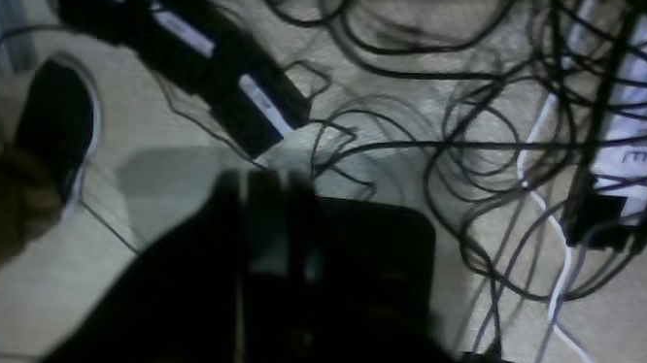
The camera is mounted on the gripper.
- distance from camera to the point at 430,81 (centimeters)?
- 38.7 cm
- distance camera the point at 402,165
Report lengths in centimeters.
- 41.3 cm
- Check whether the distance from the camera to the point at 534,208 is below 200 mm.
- no
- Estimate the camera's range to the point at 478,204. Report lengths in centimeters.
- 40.9 cm
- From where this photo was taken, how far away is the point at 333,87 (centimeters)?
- 40.3 cm
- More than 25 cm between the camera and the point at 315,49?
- yes
